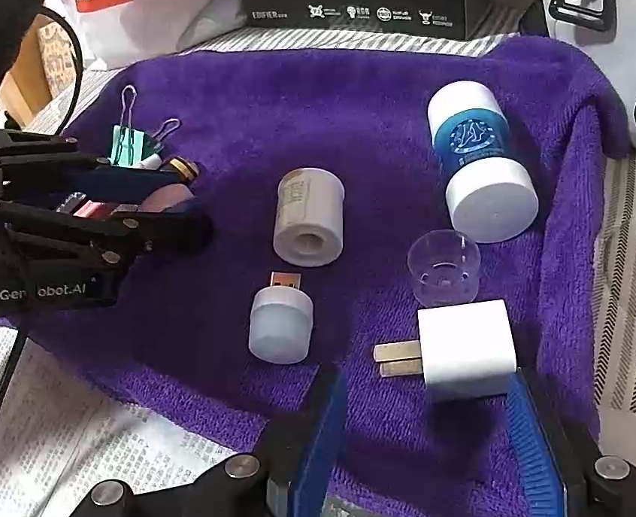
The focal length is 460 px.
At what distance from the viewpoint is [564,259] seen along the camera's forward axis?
0.461ft

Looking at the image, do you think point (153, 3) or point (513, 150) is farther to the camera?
point (153, 3)

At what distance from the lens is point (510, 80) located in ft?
0.681

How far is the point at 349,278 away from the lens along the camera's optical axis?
0.191 m

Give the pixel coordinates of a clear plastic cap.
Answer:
[443, 267]

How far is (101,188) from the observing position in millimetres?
216

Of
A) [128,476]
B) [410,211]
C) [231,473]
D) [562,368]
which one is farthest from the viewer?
[410,211]

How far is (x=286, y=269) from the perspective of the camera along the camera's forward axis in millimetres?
202

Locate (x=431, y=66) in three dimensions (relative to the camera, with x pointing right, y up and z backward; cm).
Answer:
(5.7, 10.3, -22.7)

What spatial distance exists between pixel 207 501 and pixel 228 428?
5.9 cm

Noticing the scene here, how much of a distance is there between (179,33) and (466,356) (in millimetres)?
399

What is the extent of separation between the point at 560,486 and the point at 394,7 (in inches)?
13.40

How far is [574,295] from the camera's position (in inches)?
4.97

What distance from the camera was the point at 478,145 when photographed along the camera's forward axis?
172 mm

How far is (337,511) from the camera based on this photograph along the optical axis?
14.0 centimetres

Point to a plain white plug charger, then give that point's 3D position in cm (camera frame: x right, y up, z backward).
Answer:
[467,348], at (4.4, -2.7, -13.0)

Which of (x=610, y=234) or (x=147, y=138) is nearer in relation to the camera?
(x=610, y=234)

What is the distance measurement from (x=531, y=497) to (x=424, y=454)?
0.062 metres

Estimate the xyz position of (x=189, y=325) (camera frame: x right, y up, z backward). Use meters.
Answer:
(-0.058, -0.029, -0.198)
